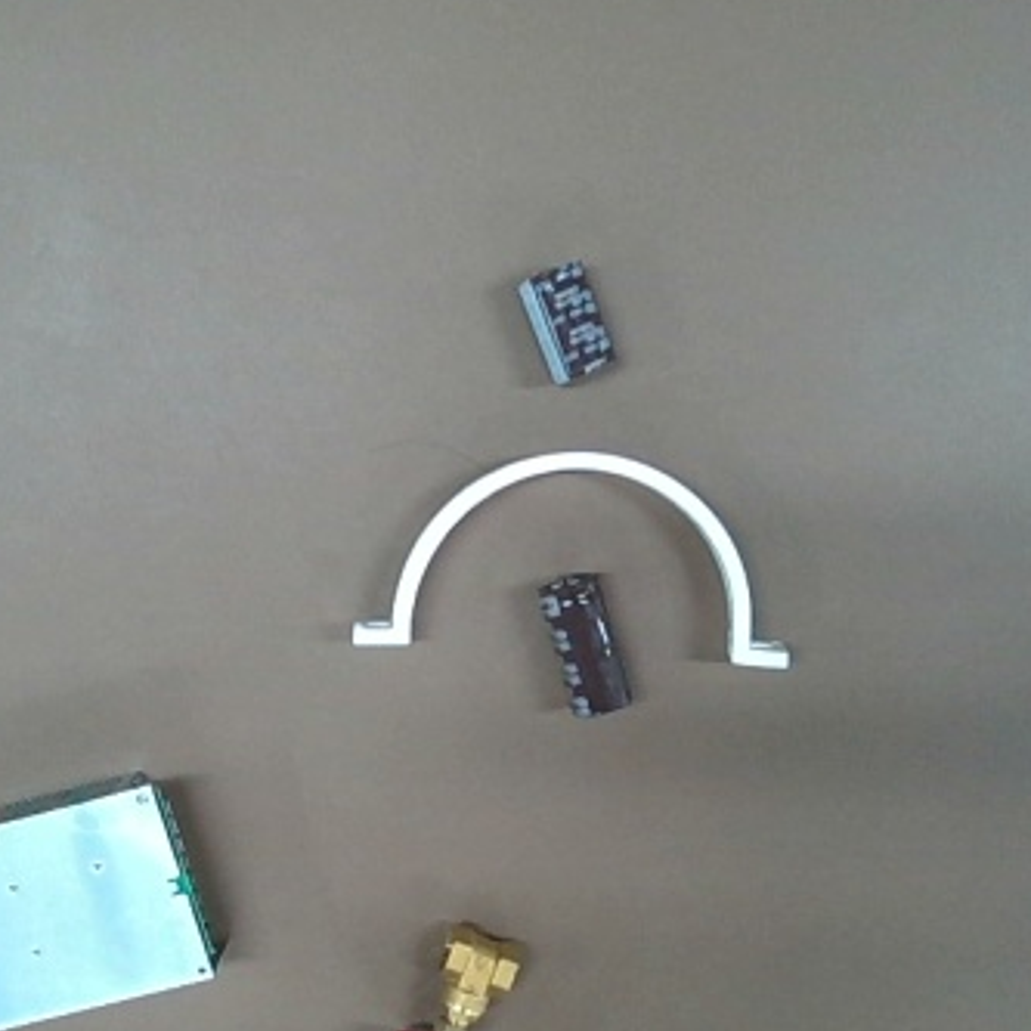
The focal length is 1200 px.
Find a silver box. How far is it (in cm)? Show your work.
Pixel: (54, 908)
Edge pixels: (27, 801), (80, 1008)
Size in the image = sqrt((80 - 27)^2 + (1008 - 801)^2) = 214 px
True size: about 10.2 cm
Depth = focal length * true size / size in the image = 1200 * 10.2 / 214 = 57.2 cm
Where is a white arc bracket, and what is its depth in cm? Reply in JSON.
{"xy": [373, 633], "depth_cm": 54.3}
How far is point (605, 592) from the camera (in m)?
0.56
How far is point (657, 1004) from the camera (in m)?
0.60
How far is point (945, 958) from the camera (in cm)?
59.7
